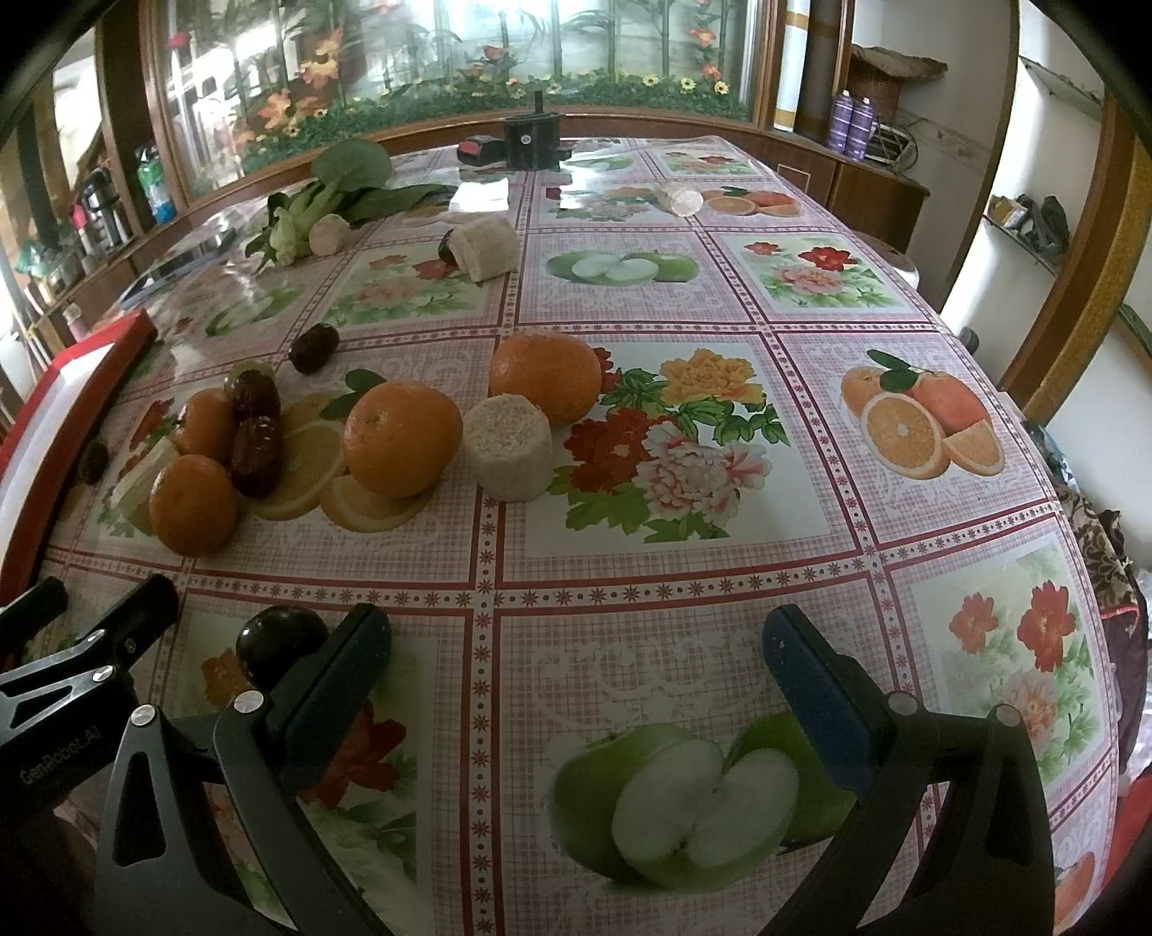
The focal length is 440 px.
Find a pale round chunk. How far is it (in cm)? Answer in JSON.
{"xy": [505, 430], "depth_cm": 11.9}
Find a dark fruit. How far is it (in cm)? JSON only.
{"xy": [281, 635], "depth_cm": 8.7}
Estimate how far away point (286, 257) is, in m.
0.245
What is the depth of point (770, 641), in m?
0.100
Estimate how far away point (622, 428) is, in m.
0.154
